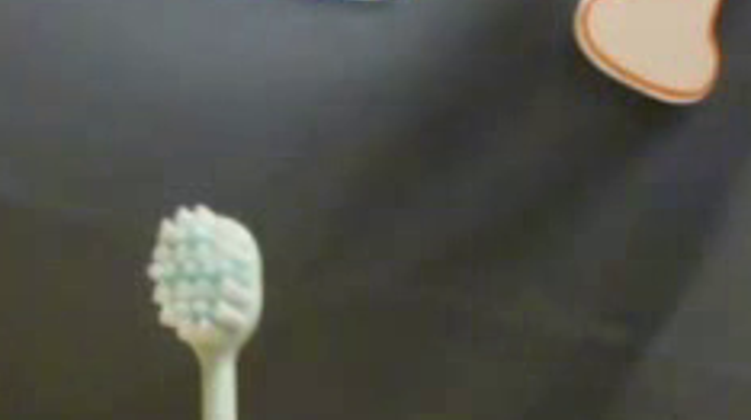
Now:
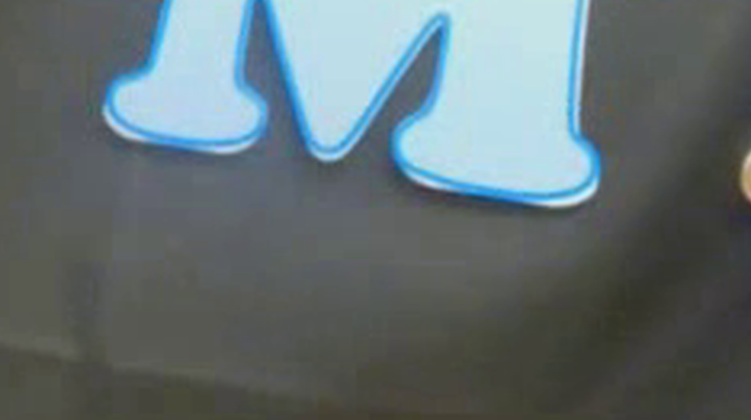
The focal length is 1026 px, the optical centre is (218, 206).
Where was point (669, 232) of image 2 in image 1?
[481, 65]
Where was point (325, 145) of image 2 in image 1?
out of view
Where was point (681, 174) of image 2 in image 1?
out of view
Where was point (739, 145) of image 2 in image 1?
out of view
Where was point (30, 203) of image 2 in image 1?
out of view
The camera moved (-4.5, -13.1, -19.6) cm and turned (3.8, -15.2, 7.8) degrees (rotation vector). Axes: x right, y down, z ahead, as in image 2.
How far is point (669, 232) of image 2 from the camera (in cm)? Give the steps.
In image 1: (481, 65)
Lens distortion: too large to triangulate
Estimated depth ≈ 84.7 cm
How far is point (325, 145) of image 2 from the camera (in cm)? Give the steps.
In image 1: out of view, so can't triangulate
Estimated depth ≈ 84.3 cm
